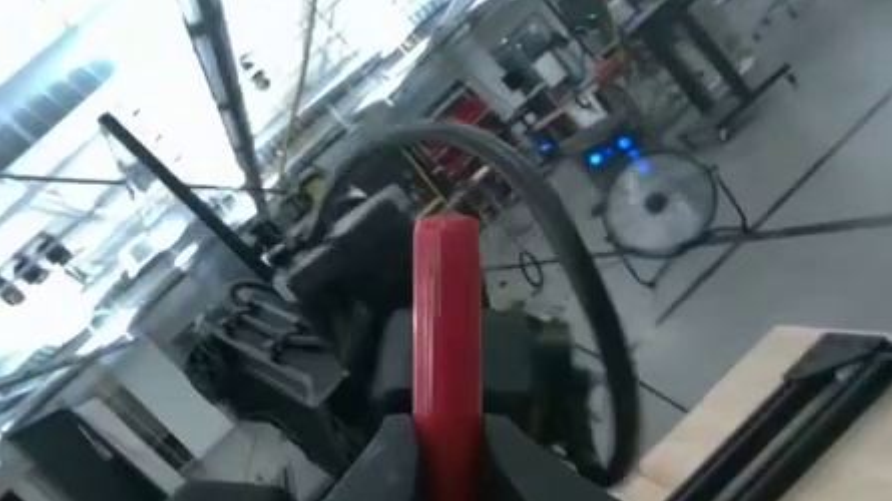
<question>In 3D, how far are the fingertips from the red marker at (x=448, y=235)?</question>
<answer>3.7 centimeters</answer>
